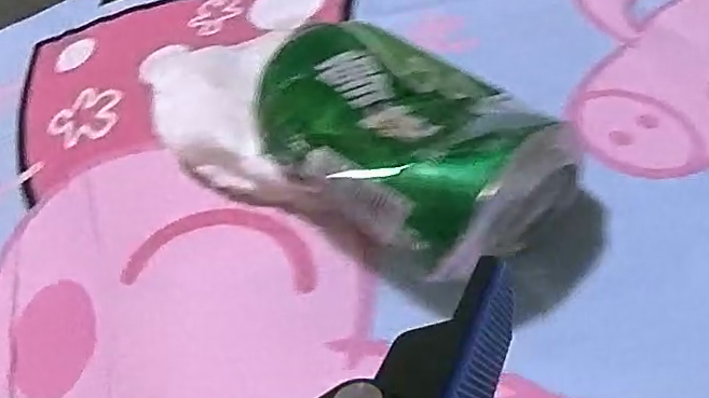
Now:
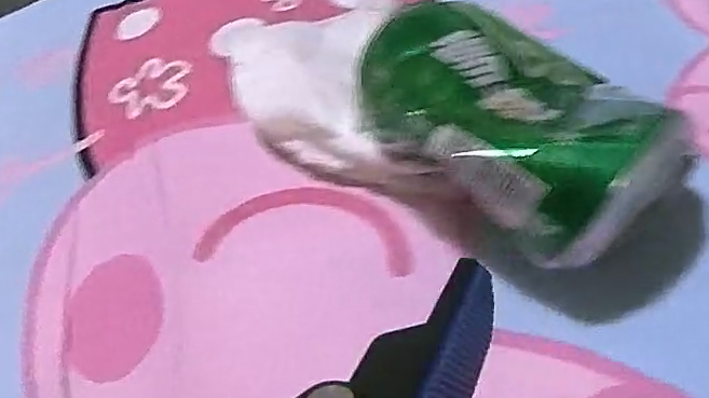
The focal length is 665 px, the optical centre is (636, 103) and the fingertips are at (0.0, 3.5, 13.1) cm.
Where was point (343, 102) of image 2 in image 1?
[249, 125]
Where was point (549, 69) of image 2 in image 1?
[440, 84]
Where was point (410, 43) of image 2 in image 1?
[299, 67]
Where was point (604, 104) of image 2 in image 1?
[487, 117]
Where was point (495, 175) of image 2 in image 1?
[365, 194]
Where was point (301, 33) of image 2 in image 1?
[220, 58]
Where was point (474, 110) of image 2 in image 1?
[354, 130]
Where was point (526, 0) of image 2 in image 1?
[437, 13]
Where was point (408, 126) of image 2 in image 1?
[291, 150]
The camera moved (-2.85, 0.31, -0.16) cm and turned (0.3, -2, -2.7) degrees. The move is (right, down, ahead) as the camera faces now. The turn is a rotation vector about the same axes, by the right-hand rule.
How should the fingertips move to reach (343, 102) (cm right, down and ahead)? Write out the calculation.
In image 1: (249, 125)
Lens distortion: too large to triangulate
Depth by eye ≈ 21.0 cm
Right of the camera ≈ -10.0 cm
Down from the camera ≈ -0.1 cm
From the fingertips = (right, down, depth) - fingertips = (-10.0, -0.1, 21.0) - (0.0, 3.5, 13.1) = (-10.0, -3.6, 7.9) cm
Would closing now pinch that exact spot? no
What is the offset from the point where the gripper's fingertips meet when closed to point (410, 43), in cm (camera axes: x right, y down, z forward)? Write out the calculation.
In image 1: (299, 67)
Lens distortion: too large to triangulate
Depth by eye ≈ 18.9 cm
Right of the camera ≈ -6.7 cm
Down from the camera ≈ -1.8 cm
From the fingertips = (right, down, depth) - fingertips = (-6.7, -1.8, 18.9) - (0.0, 3.5, 13.1) = (-6.7, -5.3, 5.8) cm
Would closing now pinch that exact spot? no
